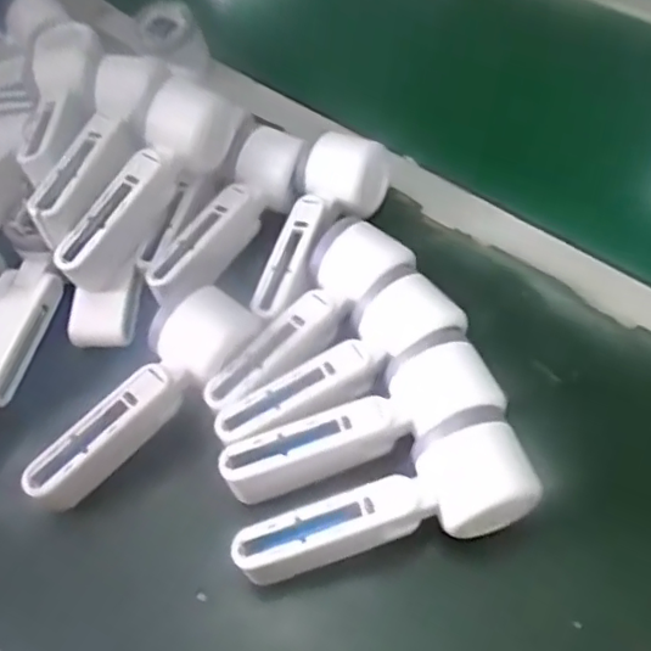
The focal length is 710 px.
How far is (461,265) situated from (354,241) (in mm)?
102

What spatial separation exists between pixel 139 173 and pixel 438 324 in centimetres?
22.4

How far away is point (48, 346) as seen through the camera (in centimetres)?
48.2

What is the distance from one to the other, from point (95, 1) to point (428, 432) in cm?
60.0

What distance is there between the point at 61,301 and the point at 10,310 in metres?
0.033

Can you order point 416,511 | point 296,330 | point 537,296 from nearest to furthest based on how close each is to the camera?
1. point 416,511
2. point 296,330
3. point 537,296

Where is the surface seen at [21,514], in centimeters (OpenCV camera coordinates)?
(-18.1, 11.2, 41.9)

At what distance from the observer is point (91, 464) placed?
412 millimetres

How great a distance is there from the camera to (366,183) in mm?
507

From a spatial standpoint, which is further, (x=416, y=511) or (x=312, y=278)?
(x=312, y=278)

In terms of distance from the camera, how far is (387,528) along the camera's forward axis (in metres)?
0.387

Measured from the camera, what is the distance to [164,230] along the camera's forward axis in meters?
0.501

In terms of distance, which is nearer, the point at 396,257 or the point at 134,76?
the point at 396,257

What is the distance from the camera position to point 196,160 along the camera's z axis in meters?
0.498

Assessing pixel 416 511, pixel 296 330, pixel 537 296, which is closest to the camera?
pixel 416 511

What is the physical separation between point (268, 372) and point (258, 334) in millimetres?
27

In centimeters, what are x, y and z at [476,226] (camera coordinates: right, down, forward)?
(11.5, -7.5, 53.6)

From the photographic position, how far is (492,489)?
36.9cm

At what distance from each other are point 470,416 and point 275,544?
12.8 cm

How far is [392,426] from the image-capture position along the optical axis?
41.1 cm

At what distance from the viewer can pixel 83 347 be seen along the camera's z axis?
0.483 meters

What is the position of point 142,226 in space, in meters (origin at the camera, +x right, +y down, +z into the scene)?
(-0.125, -0.068, 0.484)

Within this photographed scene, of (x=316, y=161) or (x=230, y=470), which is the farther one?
(x=316, y=161)
